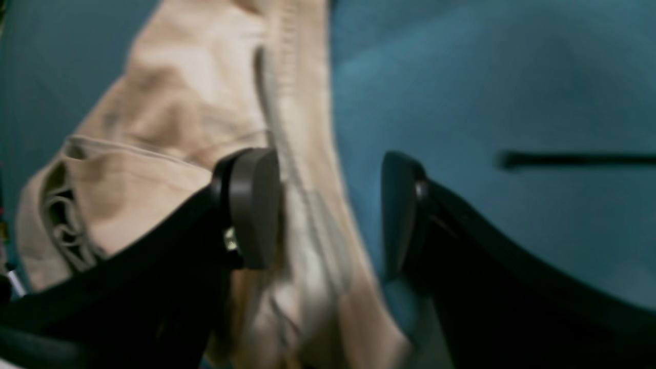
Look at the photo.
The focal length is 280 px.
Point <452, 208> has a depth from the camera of 7 centimeters.
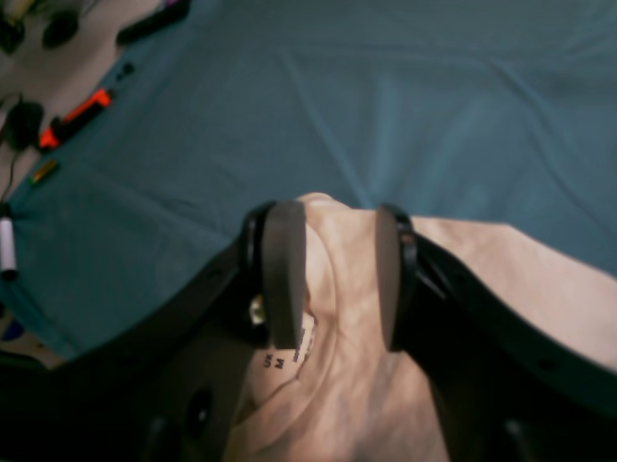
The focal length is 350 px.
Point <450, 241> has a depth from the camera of 22 centimeters.
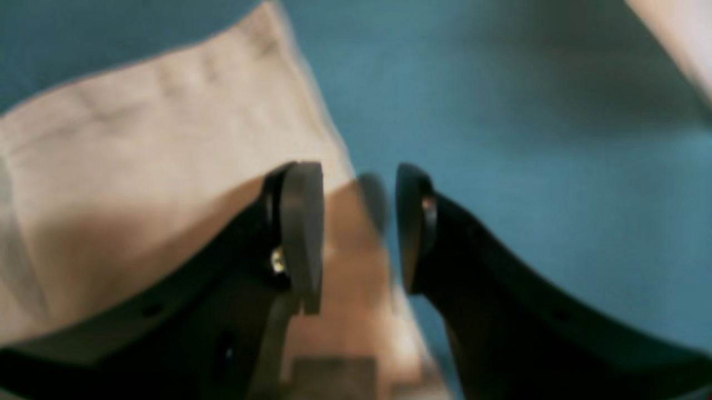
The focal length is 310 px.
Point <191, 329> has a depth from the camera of 6 centimeters.
